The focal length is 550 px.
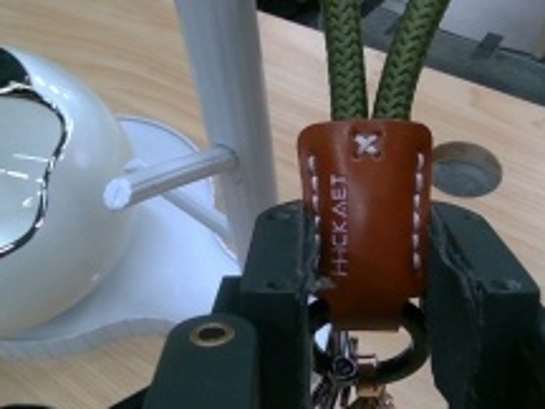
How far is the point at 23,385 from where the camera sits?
0.28 metres

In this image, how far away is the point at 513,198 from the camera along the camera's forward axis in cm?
31.7

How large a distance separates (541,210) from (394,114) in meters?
0.26

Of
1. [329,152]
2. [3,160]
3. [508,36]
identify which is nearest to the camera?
[329,152]

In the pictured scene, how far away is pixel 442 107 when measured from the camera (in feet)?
1.23

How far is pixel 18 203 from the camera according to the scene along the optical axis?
1.002ft

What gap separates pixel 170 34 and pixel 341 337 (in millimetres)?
415

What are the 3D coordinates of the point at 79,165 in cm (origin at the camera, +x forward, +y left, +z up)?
(23.2, 7.8, 1.6)

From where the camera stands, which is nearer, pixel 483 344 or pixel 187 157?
pixel 483 344

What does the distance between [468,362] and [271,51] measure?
0.39m

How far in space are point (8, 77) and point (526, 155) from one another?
0.951 feet

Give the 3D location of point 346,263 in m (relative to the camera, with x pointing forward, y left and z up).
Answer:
(0.093, -0.013, -0.010)

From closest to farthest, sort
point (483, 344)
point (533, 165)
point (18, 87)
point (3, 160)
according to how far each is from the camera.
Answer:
point (483, 344)
point (18, 87)
point (3, 160)
point (533, 165)

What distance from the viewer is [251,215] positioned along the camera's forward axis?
19.2cm

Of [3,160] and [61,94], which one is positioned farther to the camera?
[3,160]

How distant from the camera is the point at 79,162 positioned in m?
0.23

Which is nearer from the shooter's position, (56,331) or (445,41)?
(56,331)

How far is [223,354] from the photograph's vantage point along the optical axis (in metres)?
0.07

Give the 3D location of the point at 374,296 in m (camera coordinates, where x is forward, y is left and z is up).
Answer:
(0.093, -0.018, -0.016)

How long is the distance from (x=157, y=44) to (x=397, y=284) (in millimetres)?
408

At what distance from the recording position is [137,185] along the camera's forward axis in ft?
0.41

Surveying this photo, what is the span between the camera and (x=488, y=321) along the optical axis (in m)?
0.07

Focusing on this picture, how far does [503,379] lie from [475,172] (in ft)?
0.95
